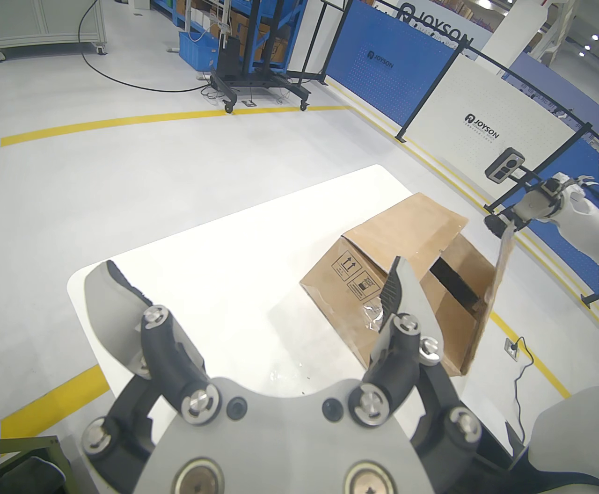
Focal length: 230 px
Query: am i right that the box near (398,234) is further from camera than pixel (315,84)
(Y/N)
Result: N.
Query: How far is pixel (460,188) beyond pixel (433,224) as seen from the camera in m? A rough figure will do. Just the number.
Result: 2.2
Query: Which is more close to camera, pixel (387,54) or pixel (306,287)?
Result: pixel (306,287)
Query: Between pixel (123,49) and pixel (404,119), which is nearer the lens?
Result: pixel (123,49)
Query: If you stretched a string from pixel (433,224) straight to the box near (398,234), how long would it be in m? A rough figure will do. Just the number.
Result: 0.1
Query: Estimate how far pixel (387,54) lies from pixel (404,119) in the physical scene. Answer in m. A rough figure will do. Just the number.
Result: 0.8
